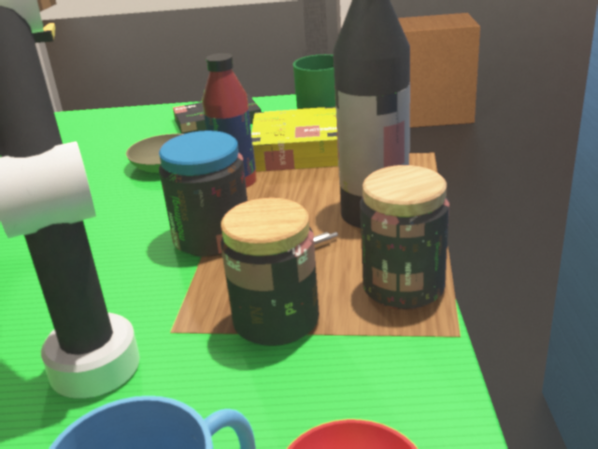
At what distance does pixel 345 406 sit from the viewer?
518mm

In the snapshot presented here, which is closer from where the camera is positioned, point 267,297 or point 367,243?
point 267,297

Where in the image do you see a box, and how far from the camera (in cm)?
(295,139), 86.3 cm

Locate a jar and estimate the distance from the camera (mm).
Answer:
[201,188], 666 mm

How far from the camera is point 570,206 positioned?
124.1 cm

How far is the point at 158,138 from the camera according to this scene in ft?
3.109

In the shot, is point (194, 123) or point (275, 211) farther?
point (194, 123)

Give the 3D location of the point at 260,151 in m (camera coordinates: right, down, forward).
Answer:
(-0.049, -0.093, 0.865)

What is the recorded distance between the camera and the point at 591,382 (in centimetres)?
119.5

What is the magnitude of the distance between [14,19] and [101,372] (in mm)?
272

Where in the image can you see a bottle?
(229, 109)

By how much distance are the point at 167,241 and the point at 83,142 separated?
34.7 centimetres

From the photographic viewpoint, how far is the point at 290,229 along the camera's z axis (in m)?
0.537

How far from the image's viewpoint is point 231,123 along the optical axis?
0.796 metres

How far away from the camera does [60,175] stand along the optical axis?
0.467m

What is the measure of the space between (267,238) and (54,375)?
20.0cm

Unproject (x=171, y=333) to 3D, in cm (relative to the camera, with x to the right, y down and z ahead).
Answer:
(-11.4, 9.7, 60.9)

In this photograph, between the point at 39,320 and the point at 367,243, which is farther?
the point at 39,320

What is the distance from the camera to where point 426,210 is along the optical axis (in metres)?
0.561

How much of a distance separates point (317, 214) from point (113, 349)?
306mm
